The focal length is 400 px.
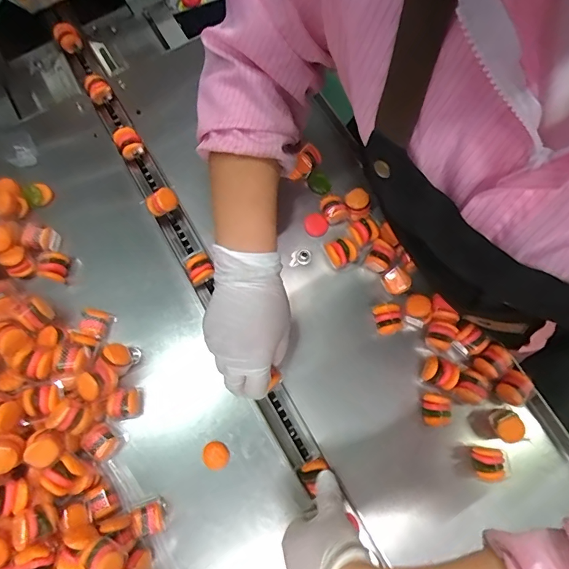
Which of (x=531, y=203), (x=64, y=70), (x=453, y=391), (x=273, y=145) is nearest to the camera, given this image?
(x=531, y=203)

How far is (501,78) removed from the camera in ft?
0.618

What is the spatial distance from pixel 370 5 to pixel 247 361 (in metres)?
0.279

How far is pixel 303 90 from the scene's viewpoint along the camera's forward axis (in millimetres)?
362

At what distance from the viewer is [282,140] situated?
37.3 cm

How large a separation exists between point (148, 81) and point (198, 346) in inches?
29.15

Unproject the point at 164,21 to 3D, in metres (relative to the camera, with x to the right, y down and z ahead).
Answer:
(-0.183, -0.404, 0.619)

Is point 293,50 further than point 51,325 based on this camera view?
No

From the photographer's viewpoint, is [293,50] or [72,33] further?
[72,33]

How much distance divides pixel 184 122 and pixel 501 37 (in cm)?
72.0

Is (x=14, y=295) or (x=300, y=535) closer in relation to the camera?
(x=300, y=535)

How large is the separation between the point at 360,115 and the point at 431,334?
0.853 ft

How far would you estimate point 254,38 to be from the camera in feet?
1.071

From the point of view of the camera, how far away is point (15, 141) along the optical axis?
0.567 meters

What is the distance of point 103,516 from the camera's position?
0.401 metres

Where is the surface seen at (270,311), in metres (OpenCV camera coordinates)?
(-0.013, 0.025, 0.370)

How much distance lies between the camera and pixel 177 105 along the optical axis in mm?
755

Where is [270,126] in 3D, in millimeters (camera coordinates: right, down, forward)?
(-13, -146, 372)

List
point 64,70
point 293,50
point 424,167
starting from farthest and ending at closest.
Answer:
point 64,70, point 293,50, point 424,167

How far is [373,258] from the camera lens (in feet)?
1.534

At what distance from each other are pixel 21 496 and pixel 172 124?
0.637 meters

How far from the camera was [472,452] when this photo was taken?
428 mm

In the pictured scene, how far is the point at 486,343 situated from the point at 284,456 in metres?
0.253
